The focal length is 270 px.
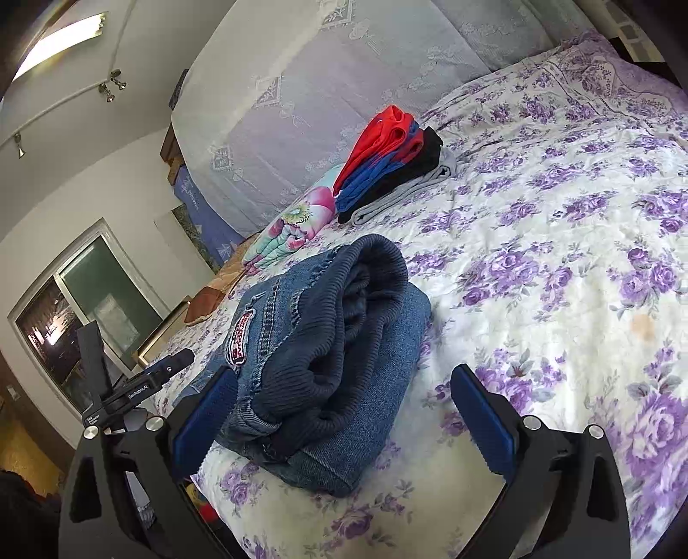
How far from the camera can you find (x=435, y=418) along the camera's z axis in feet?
0.370

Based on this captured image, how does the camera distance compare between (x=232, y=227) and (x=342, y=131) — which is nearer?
(x=342, y=131)

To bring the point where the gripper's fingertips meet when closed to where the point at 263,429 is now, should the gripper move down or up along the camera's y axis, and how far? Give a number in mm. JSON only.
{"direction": "down", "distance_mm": 22}

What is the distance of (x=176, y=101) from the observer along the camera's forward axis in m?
1.065

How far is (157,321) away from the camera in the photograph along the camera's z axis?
5.458 feet

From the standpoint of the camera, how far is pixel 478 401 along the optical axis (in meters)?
0.080

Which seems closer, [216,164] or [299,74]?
[299,74]

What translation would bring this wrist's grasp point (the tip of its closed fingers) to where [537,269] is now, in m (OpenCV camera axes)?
(0.121, -0.052, 0.008)

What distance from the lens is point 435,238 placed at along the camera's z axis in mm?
279

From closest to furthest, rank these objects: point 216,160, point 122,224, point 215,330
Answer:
point 215,330, point 216,160, point 122,224

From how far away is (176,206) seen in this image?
175.5 centimetres

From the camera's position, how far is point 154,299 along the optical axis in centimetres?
161.3

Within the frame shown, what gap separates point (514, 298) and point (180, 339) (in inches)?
44.36

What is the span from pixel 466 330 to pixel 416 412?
5.8 cm

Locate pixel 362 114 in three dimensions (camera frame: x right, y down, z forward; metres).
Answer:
(0.056, -0.620, 0.767)

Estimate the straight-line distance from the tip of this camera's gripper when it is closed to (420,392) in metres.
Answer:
0.043

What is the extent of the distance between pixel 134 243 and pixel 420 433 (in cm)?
217.0

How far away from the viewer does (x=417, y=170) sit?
46.0cm

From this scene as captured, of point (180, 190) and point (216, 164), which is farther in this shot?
point (180, 190)

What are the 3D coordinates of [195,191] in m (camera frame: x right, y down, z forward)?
(-1.062, -0.715, 1.553)

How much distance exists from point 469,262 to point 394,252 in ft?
0.333

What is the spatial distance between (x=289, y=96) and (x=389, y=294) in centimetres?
104.6

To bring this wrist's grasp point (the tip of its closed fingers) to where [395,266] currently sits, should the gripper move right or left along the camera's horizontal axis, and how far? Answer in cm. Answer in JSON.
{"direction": "right", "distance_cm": 2.5}

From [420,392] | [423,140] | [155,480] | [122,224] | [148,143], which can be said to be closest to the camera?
[155,480]

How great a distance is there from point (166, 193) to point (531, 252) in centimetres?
236.0

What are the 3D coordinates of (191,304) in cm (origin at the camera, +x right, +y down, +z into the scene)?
(-69.9, 4.9, 105.8)

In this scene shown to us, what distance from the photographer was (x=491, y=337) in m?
0.128
